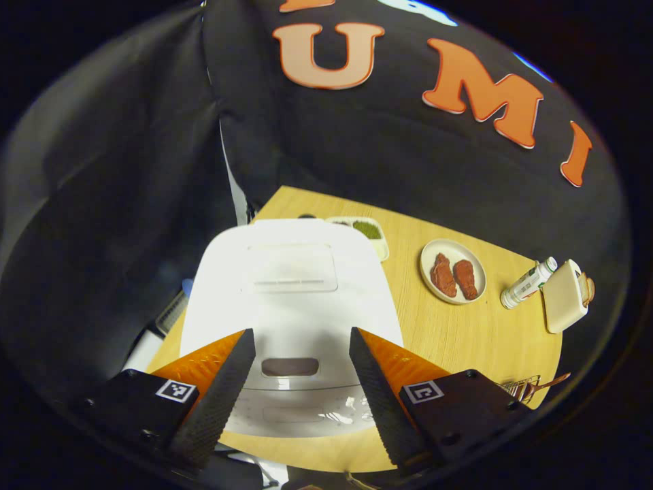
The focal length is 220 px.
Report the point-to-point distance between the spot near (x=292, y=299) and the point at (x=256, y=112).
74.1 cm

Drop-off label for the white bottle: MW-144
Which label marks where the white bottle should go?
It's MW-144.

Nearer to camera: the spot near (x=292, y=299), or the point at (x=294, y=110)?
the spot near (x=292, y=299)

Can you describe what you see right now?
Your gripper is over a table holding a large glossy white object, a plate of brown-red food pieces, a bottle and some other items, with dark cloth and big orange letters behind it.

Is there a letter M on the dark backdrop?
Yes, there is.

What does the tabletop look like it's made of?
It looks like light-coloured wood.

